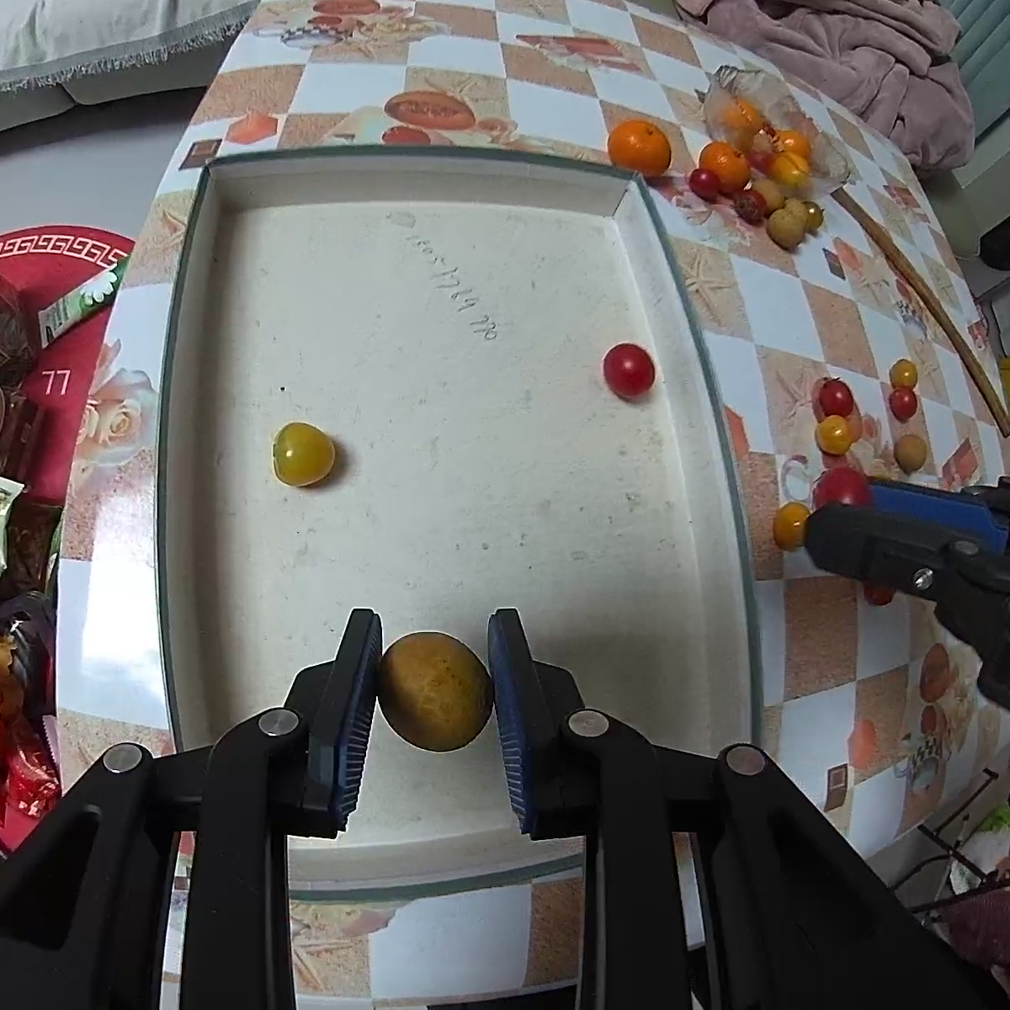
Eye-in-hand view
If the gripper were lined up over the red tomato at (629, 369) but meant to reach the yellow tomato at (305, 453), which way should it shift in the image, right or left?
left

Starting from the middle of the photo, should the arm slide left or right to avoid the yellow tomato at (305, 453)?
right

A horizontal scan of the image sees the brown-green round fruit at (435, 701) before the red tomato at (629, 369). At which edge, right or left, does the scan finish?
right

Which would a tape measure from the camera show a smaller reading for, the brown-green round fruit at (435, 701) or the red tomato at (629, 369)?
the brown-green round fruit

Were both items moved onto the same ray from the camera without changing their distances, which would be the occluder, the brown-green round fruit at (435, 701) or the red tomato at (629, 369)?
the brown-green round fruit

